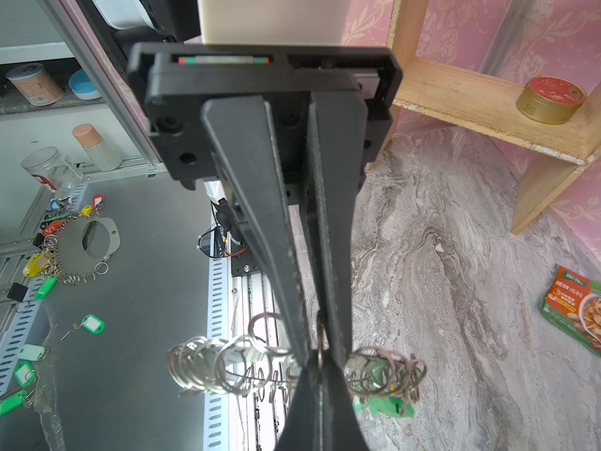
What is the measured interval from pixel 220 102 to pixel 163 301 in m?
0.56

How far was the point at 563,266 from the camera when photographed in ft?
1.69

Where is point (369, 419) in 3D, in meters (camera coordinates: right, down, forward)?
(0.114, 0.294, 0.409)

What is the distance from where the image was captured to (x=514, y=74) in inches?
25.72

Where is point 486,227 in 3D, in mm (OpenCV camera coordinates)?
(453, 5, 581)

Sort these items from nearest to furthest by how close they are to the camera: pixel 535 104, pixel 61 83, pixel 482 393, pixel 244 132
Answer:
pixel 244 132 < pixel 482 393 < pixel 535 104 < pixel 61 83

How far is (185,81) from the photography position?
0.262 ft

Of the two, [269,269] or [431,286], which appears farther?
[431,286]

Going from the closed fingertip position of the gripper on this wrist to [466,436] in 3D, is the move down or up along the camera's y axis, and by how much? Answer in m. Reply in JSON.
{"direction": "down", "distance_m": 0.263}

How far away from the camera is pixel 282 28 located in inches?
3.46

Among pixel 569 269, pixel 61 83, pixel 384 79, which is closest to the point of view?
pixel 384 79

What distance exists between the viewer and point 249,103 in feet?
0.26

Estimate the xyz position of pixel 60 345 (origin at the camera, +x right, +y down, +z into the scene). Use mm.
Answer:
(-444, 208, 514)

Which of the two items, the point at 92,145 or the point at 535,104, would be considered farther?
the point at 92,145

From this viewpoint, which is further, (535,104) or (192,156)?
(535,104)

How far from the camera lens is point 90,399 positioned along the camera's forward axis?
1.513ft

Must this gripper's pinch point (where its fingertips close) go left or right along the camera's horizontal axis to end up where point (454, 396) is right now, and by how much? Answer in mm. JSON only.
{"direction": "right", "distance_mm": 254}

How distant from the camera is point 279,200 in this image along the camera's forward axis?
0.256ft

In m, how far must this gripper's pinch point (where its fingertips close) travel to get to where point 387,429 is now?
0.42

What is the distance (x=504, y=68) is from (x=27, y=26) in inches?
45.76

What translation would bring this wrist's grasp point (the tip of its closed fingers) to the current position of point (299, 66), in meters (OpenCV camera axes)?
(-0.007, -0.105, 0.000)

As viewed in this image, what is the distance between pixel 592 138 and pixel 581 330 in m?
0.33

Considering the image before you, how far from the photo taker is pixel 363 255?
0.57 meters

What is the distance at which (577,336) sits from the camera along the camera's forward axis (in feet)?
1.43

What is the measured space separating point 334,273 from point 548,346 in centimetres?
60.7

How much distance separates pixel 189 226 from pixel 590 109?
881mm

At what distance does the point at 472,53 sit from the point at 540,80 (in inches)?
11.60
